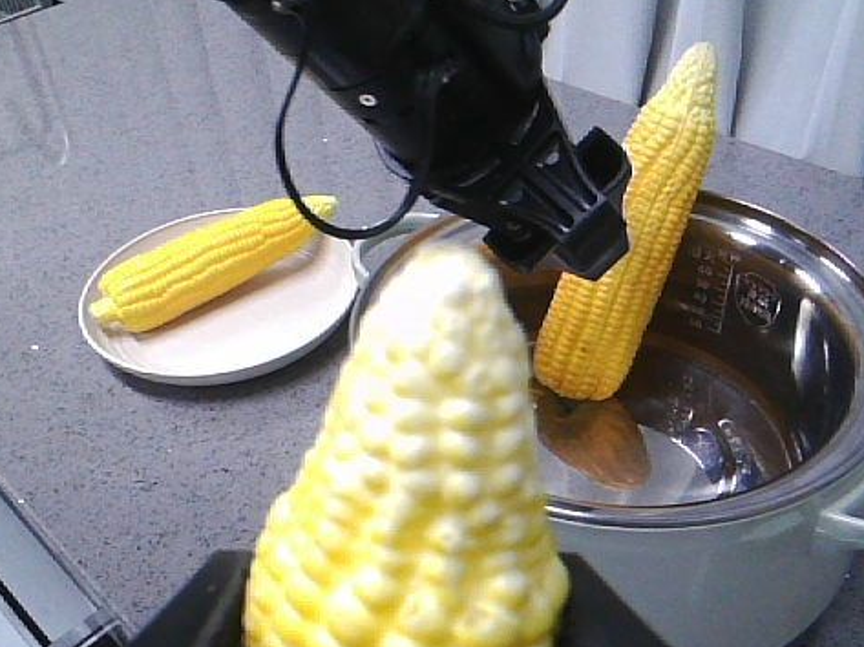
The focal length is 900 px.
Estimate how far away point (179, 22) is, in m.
1.103
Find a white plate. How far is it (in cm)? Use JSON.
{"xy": [280, 315], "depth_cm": 64.1}
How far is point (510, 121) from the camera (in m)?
0.312
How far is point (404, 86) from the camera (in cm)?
28.9
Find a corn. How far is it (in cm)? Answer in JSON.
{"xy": [596, 318], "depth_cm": 45.8}
